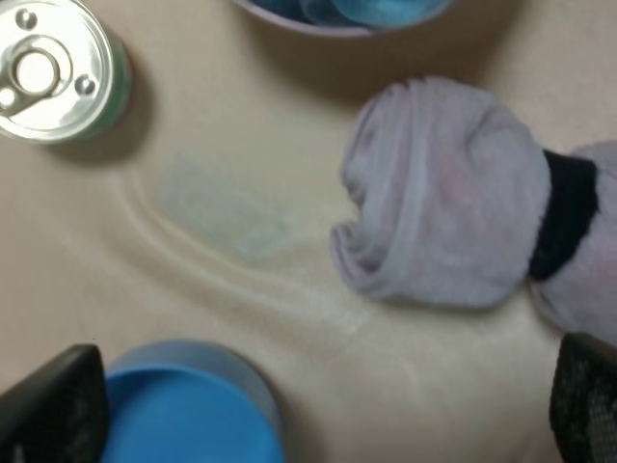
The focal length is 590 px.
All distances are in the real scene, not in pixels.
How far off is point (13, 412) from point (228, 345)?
0.23 m

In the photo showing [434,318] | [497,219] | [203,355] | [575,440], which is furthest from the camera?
[434,318]

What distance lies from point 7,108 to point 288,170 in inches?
4.97

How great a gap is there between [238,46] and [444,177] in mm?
128

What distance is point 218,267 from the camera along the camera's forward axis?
0.30m

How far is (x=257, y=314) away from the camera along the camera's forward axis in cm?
30.6

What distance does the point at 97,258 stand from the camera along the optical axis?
0.30 metres

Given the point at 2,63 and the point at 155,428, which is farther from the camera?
the point at 155,428

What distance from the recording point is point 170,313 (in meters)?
0.30

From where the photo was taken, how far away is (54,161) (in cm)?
29.0

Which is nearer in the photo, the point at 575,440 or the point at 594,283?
the point at 575,440

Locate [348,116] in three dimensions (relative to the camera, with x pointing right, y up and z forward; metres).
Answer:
(0.019, 0.057, 0.292)

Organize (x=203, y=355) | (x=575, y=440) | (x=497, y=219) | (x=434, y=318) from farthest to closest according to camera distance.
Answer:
(x=434, y=318) > (x=203, y=355) > (x=497, y=219) > (x=575, y=440)

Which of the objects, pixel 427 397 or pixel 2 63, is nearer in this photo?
pixel 2 63

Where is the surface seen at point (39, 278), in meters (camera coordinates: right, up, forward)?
(-0.137, -0.023, 0.299)

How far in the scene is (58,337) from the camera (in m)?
0.30

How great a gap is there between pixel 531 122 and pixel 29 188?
9.88 inches

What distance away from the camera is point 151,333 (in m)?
0.30

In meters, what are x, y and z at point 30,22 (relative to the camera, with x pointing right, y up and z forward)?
(-0.114, 0.085, 0.242)

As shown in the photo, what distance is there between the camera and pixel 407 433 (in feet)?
1.04

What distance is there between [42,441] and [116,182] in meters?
0.22

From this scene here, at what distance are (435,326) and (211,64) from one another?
175mm

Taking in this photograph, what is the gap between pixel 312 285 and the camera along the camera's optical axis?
304 mm
